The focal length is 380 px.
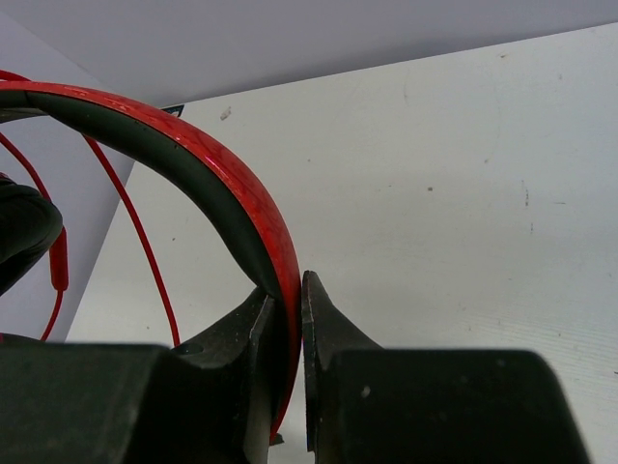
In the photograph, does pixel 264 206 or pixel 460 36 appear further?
pixel 460 36

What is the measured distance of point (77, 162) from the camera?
0.820 meters

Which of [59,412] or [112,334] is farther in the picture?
[112,334]

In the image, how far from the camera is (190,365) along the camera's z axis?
42mm

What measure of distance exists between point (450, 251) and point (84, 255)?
0.784m

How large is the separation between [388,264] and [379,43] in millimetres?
350

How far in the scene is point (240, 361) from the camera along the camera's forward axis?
0.221ft

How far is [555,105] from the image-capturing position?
44.4 centimetres

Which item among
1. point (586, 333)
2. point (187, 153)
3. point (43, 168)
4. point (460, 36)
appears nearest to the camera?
point (187, 153)

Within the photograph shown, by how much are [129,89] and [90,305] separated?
493 millimetres

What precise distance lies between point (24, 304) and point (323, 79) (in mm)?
735

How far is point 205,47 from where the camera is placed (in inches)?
27.06

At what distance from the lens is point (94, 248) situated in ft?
2.832

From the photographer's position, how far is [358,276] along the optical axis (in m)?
0.498

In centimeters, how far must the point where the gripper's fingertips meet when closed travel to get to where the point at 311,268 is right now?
39.2

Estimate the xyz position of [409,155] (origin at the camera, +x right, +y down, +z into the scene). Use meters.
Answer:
(0.139, -0.114, 0.522)

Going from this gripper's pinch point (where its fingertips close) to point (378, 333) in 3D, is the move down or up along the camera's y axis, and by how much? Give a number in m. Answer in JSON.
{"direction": "down", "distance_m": 0.100}

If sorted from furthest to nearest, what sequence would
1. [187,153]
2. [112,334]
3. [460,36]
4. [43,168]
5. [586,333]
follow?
[43,168] > [112,334] > [460,36] > [586,333] > [187,153]

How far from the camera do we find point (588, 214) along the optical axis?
0.389m

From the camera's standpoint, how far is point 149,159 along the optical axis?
10.9 cm

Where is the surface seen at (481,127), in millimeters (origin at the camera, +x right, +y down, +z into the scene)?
(221, -142, 482)

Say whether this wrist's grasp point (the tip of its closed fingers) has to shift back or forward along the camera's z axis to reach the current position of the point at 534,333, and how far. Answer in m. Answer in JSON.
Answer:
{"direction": "forward", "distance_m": 0.228}

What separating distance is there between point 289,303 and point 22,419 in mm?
87

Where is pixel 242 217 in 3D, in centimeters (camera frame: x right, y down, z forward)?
(-1.9, -0.6, 10.9)

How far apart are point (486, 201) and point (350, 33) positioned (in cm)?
33.5

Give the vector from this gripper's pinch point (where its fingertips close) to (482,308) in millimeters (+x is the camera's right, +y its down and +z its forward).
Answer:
(195, 61, 261)
